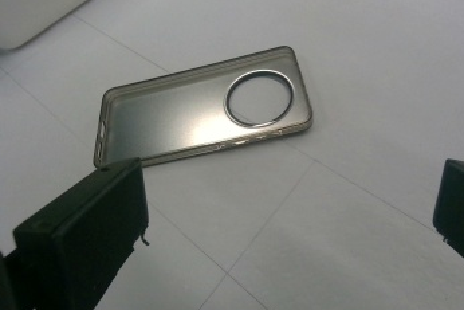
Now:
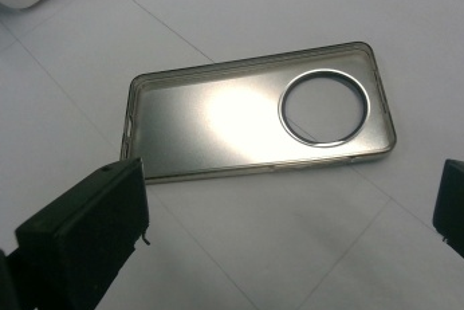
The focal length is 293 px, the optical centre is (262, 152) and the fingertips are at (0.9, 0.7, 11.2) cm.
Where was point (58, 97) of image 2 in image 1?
[42, 114]
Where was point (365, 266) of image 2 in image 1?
[296, 214]
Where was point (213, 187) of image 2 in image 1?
[171, 166]
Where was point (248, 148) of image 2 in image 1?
[199, 134]
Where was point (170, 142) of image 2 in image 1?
[136, 138]
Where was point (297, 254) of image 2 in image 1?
[240, 211]
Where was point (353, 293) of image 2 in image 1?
[287, 235]
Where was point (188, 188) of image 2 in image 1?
[152, 171]
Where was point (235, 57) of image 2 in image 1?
[187, 67]
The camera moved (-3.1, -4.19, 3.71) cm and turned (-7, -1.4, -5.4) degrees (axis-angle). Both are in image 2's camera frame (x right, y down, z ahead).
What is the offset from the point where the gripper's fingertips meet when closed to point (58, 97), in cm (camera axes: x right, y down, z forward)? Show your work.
In image 1: (42, 114)
Lens distortion: small
With the camera's turn undone = (42, 114) rotated by (7, 1.4, 5.4) degrees = (53, 57)
Shift in y = 57 − 97 = -40 px
Pixels from centre = 57 − 152 = -95 px
Depth = (focal length × move down − pixels from centre × move ahead) / shift = (293 × (-4.19) − (-95) × 3.71) / (-40) = (-1227.67 − (-352.45)) / (-40) = -875.22 / (-40) = 21.9 cm
Right of the camera ≈ -15.4 cm
Down from the camera ≈ -4.2 cm
From the fingertips = (right, down, depth) − fingertips = (-15.4, -4.2, 21.9) − (0.9, 0.7, 11.2) = (-16.3, -4.9, 10.7) cm
Is that point where the fingertips would close? no
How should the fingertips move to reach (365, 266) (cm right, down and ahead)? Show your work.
In image 1: (296, 214)
Lens distortion: small
With the camera's turn undone = (296, 214) rotated by (7, 1.4, 5.4) degrees = (298, 181)
Shift in y = 181 − 266 = -85 px
Pixels from centre = 181 − 152 = 29 px
Depth = (focal length × move down − pixels from centre × move ahead) / shift = (293 × (-4.19) − 29 × 3.71) / (-85) = (-1227.67 − 107.59) / (-85) = -1335.26 / (-85) = 15.7 cm
Right of the camera = (x − centre x) × depth / focal length = (365 − 262) × 15.7 / 293 = 5.5 cm
Down from the camera = (y − centre y) × depth / focal length = (266 − 152) × 15.7 / 293 = 6.1 cm
From the fingertips = (right, down, depth) − fingertips = (5.5, 6.1, 15.7) − (0.9, 0.7, 11.2) = (4.6, 5.4, 4.5) cm
Is that point where the fingertips would close? no
